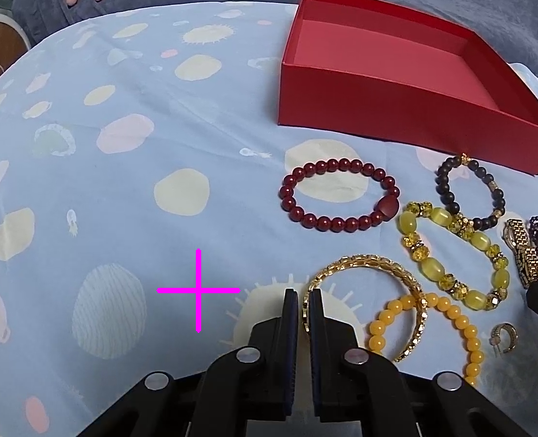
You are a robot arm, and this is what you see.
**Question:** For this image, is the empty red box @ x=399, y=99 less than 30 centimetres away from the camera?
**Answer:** Yes

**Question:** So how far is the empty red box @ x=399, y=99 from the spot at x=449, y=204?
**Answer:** ~7.5 centimetres

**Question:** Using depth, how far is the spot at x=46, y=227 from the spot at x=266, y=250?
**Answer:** ~14.4 centimetres

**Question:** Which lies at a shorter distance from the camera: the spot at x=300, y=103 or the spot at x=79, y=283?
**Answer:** The spot at x=79, y=283

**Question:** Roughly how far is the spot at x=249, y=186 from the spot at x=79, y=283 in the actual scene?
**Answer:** ~11.2 centimetres

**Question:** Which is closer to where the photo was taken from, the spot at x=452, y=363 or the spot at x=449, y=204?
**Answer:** The spot at x=452, y=363

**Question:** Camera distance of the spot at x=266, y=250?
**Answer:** ~14.9 centimetres

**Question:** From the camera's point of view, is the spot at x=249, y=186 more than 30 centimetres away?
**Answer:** No

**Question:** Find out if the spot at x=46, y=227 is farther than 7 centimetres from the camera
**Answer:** Yes

